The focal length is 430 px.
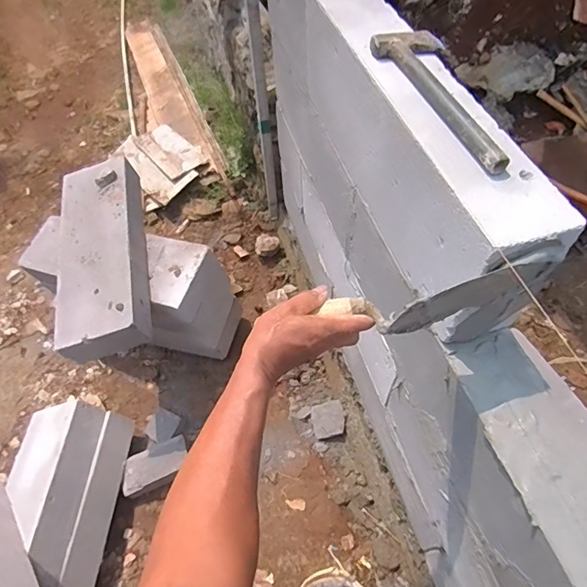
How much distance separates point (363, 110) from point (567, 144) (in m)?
1.109

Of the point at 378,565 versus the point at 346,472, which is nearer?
the point at 378,565

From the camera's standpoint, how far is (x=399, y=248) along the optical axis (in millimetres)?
628

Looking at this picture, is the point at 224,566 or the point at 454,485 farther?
the point at 454,485

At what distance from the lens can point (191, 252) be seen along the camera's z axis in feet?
3.866

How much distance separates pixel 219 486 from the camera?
0.350m

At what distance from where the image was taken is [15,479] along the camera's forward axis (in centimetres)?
111.9

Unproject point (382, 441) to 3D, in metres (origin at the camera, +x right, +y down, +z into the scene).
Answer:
(0.205, 0.340, 0.997)

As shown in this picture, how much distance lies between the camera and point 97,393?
4.704 ft

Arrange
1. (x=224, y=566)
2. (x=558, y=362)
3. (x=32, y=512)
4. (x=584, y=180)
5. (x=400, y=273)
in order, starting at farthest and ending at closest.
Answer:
(x=584, y=180)
(x=558, y=362)
(x=32, y=512)
(x=400, y=273)
(x=224, y=566)

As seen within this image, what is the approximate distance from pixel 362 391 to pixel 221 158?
4.167 ft

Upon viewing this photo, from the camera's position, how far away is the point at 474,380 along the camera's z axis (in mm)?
538

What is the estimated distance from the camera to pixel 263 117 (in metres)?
1.340

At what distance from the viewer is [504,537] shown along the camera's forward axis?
533mm

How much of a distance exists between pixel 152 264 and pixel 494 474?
0.959m

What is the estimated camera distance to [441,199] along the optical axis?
47.0 centimetres

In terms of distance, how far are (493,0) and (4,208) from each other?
2269 millimetres

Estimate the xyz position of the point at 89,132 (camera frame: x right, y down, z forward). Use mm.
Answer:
(-1110, -877, 2364)

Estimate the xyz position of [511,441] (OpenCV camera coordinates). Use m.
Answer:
(0.246, 0.167, 0.488)

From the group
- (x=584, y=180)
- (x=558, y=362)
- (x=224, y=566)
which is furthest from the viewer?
(x=584, y=180)

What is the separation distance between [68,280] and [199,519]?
93.8 cm

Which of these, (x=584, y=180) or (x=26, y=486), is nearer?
(x=26, y=486)

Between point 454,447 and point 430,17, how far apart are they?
1.541 meters
